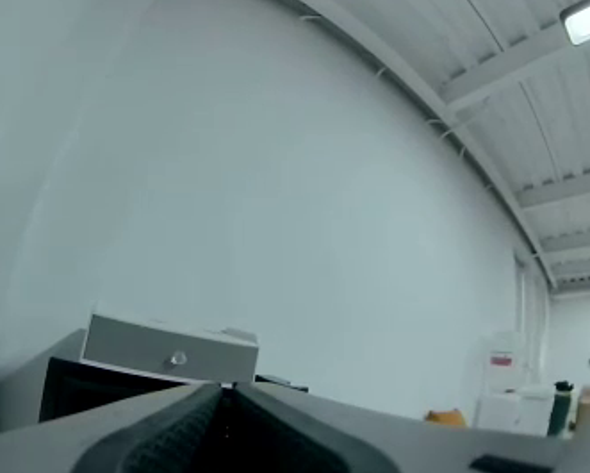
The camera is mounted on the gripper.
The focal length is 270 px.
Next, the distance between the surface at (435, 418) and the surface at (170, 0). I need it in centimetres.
The distance is about 235 centimetres.
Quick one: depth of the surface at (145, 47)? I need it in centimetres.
Looks like 73 centimetres.
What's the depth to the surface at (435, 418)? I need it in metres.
Around 1.26 metres.
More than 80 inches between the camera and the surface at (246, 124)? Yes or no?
no
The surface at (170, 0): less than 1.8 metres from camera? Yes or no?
yes
